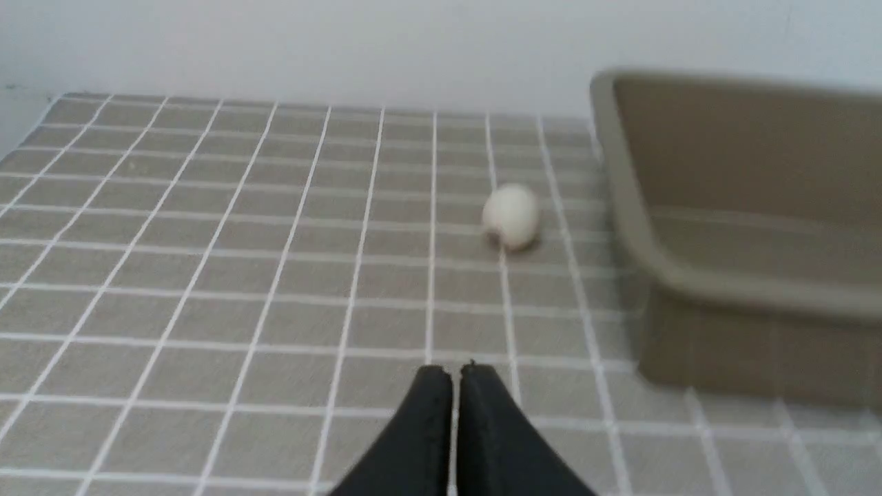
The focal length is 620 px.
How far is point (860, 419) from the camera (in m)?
0.338
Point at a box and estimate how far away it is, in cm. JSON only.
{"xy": [630, 206], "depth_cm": 30.8}
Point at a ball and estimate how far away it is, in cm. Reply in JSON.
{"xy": [510, 215], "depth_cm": 41.3}
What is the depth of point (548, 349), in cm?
35.5
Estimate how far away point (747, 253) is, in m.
0.439
